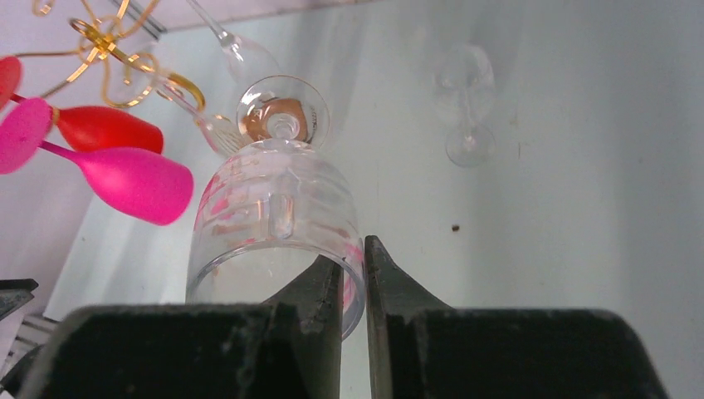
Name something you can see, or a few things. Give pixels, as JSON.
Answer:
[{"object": "clear wine glass", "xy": [275, 212]}]

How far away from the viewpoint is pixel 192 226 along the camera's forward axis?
2.155ft

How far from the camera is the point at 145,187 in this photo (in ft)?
1.28

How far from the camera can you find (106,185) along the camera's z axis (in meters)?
0.37

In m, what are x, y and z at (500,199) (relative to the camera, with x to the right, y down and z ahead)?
(0.198, -0.001, 0.486)

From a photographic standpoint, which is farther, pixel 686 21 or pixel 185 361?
pixel 686 21

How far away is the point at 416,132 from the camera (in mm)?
564

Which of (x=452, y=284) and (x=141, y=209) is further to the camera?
(x=452, y=284)

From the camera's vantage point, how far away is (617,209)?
43.5 centimetres

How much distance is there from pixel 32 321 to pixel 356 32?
86.3 cm

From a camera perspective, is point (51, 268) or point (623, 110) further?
point (51, 268)

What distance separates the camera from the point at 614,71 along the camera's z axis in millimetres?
491

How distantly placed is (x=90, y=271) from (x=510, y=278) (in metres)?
0.77

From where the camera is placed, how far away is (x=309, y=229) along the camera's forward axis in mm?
126

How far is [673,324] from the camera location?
382mm

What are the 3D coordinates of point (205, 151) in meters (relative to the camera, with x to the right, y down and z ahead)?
(-0.298, -0.096, 0.709)

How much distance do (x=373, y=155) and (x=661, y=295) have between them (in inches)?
15.84

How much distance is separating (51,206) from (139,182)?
557mm
